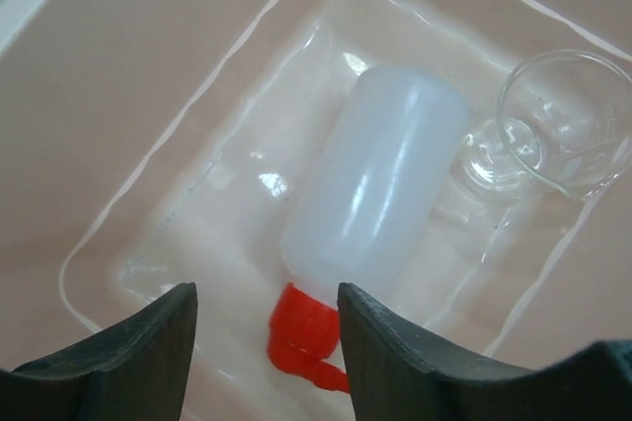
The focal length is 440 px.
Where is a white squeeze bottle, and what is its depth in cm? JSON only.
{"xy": [357, 219], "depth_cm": 19.5}
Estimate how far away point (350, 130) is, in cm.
20.9
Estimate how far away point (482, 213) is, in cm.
23.9
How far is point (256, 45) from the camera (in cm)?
25.1
